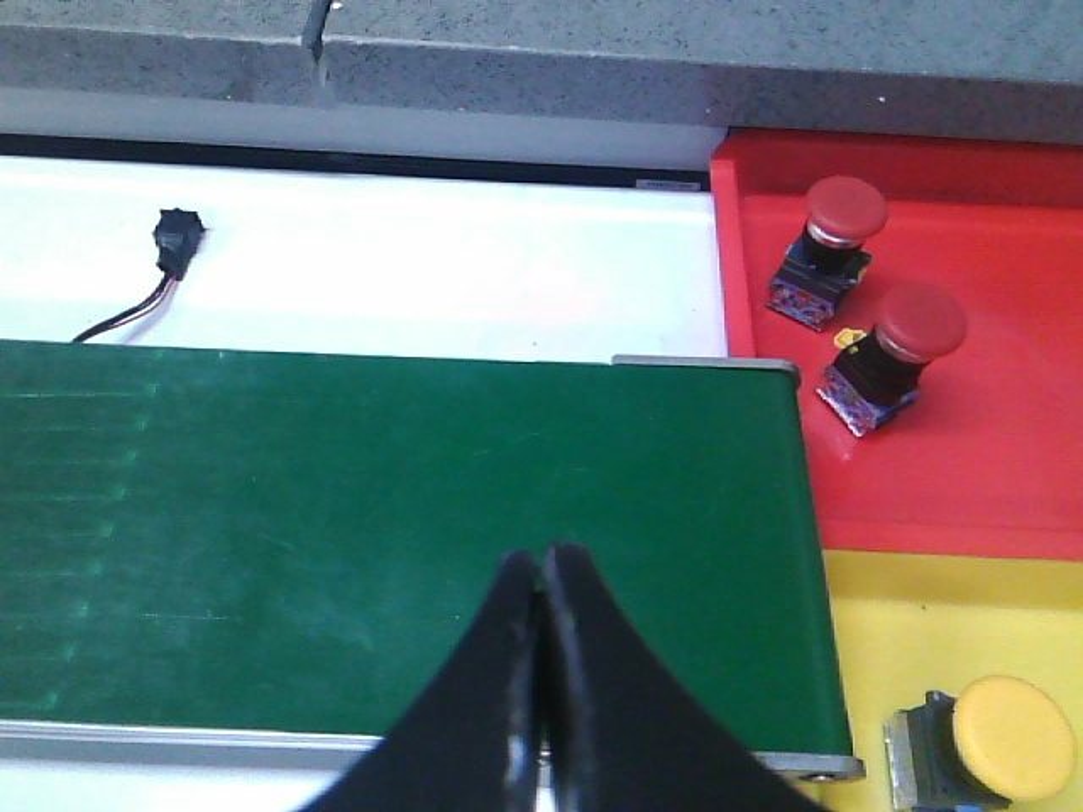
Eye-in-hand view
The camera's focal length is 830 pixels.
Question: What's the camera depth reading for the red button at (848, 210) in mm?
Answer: 384mm

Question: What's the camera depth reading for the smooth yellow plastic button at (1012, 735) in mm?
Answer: 265mm

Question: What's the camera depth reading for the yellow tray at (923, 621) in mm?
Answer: 361mm

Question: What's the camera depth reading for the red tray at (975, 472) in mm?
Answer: 397mm

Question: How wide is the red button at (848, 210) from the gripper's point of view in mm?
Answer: 36mm

